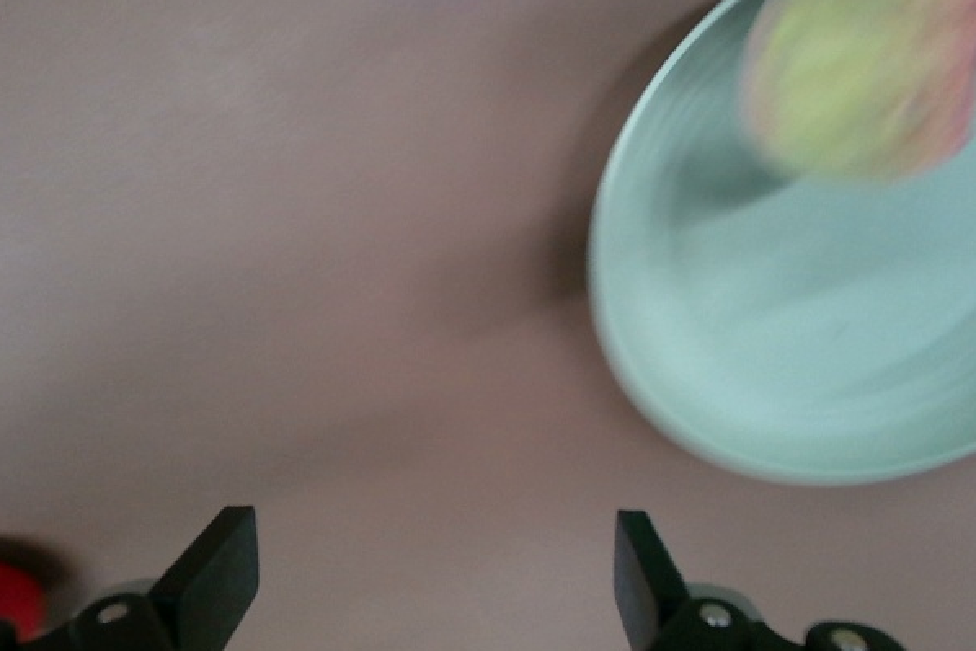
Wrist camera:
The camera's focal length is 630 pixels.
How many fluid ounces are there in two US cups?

There are 16 US fluid ounces in two US cups.

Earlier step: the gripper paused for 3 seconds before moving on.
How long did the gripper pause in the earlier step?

The gripper paused for 3 seconds.

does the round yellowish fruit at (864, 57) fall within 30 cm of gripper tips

yes

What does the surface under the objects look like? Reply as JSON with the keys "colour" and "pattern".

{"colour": "pinkish brown", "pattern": "plain"}

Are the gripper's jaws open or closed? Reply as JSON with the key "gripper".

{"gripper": "open"}

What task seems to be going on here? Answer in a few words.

Putting fruit on a plate

